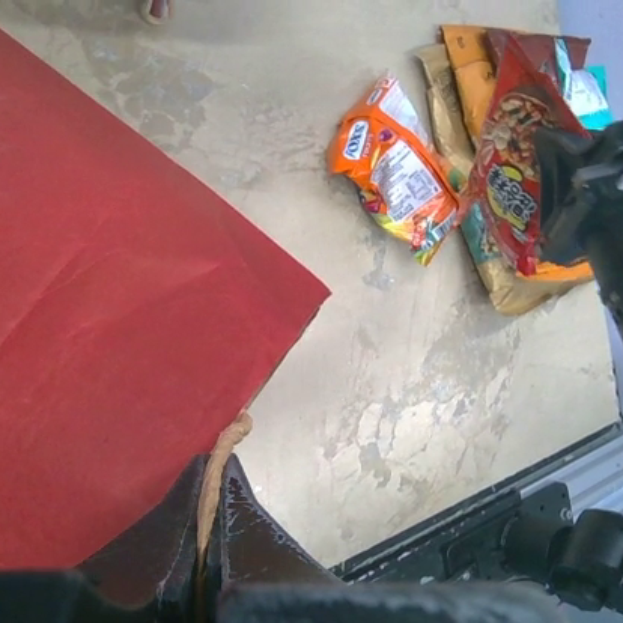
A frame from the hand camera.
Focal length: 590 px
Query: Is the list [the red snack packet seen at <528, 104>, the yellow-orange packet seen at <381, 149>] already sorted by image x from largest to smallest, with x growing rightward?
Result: yes
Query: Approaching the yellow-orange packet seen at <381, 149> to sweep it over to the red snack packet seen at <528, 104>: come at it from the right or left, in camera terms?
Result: left
